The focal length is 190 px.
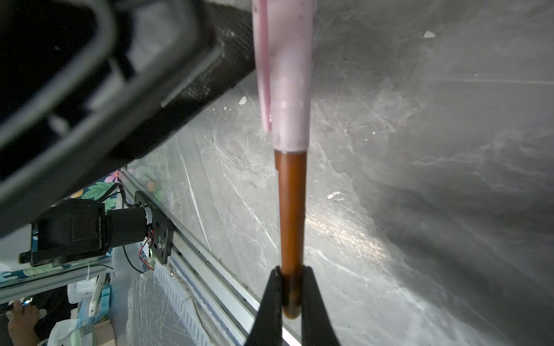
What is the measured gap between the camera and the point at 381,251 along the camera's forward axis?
0.132m

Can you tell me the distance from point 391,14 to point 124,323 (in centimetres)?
78.9

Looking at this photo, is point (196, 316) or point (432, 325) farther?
point (196, 316)

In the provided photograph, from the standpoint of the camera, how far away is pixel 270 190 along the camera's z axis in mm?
197

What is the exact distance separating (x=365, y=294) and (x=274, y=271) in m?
0.089

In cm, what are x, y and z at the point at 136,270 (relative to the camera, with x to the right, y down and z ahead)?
(-35.7, 22.5, 45.0)

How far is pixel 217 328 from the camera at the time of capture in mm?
241

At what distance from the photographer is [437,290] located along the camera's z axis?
0.113 metres

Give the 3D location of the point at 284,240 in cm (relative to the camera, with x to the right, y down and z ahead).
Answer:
(-0.2, 2.8, 7.8)

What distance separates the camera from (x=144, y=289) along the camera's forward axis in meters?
0.410

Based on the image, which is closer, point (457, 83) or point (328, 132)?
point (457, 83)

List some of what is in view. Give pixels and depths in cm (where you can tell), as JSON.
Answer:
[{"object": "brown pen", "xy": [291, 215], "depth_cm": 7.3}, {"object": "pale pink cap", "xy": [287, 74]}]

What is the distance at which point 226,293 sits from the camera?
0.778 ft

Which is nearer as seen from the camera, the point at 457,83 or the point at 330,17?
the point at 457,83

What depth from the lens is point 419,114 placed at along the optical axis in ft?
0.395

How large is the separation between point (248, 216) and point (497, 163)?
0.200 m

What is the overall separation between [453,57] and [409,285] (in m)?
0.130

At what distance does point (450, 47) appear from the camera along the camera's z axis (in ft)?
0.365
